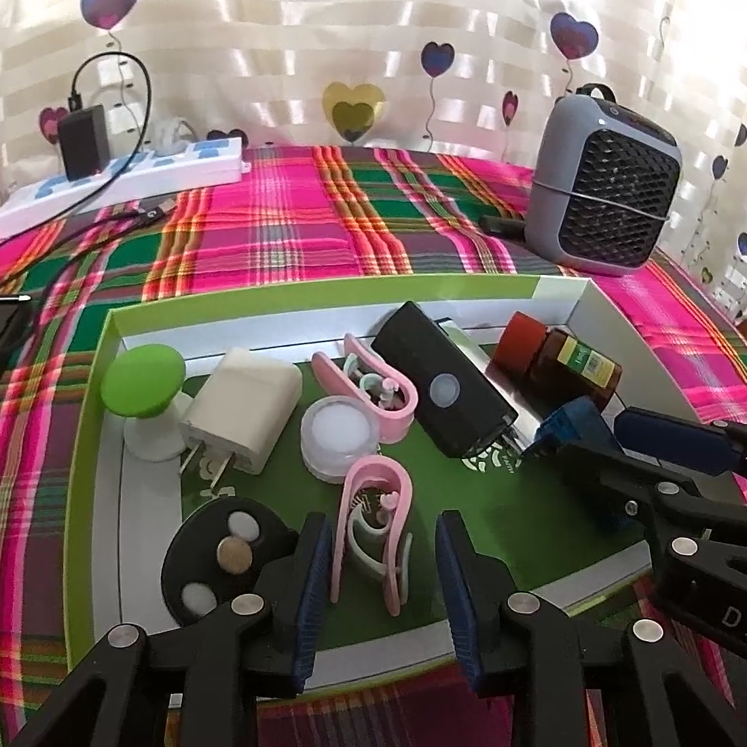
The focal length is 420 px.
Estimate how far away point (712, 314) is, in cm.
29.5
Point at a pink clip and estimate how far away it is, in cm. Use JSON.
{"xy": [397, 542], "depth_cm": 11.8}
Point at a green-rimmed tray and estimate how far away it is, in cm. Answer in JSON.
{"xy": [102, 390], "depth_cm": 12.2}
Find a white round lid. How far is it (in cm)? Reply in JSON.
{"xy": [340, 434], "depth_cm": 13.9}
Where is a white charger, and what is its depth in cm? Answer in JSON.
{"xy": [242, 410], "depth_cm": 13.7}
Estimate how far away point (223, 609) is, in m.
0.07
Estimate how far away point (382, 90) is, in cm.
34.9
